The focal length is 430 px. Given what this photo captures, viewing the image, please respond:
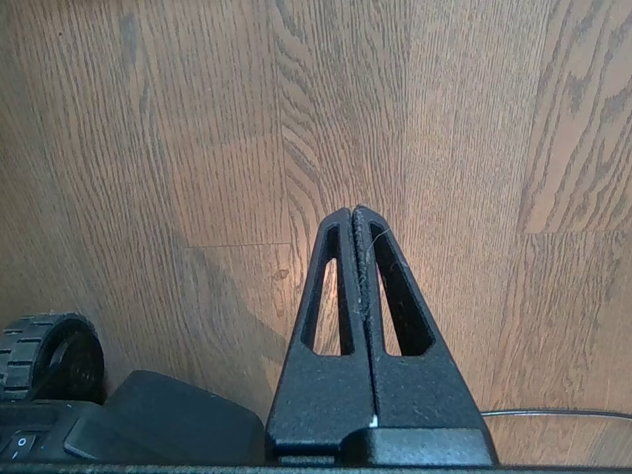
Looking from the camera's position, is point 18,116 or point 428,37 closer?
point 428,37

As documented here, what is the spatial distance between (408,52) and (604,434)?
1.889 feet

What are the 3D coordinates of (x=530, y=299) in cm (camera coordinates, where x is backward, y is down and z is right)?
(-49.2, 7.3, 25.2)

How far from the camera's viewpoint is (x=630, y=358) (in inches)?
20.79

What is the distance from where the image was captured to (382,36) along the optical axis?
389 mm

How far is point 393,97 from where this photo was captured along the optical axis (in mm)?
410

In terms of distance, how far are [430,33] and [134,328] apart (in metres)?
0.472

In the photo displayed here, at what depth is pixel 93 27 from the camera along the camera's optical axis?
1.294 feet

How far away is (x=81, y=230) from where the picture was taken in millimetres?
479

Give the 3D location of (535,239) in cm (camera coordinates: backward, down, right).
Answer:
(-46.2, 0.3, 24.2)

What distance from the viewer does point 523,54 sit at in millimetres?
390

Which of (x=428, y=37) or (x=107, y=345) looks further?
(x=107, y=345)

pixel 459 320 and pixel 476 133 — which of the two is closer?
pixel 476 133

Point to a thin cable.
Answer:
(607, 413)

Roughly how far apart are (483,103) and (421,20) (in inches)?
3.87

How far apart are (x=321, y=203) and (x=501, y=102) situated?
0.668 feet

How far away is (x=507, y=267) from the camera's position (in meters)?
0.476

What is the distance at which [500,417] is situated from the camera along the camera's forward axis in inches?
22.15
